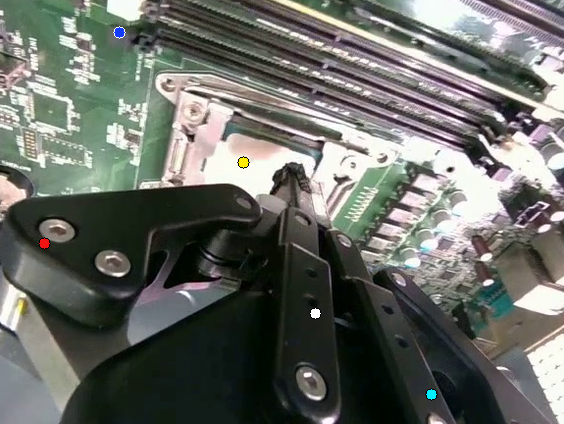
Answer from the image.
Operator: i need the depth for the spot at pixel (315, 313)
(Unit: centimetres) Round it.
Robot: Approximately 8 centimetres
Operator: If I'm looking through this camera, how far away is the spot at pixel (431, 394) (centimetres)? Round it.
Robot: Approximately 7 centimetres
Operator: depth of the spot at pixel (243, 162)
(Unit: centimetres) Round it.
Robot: Approximately 17 centimetres
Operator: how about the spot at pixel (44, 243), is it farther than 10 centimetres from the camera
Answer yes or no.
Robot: No
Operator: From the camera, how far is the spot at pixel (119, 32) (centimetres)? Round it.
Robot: Approximately 12 centimetres
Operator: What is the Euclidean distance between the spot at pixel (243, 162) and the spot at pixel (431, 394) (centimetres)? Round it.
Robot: Approximately 12 centimetres
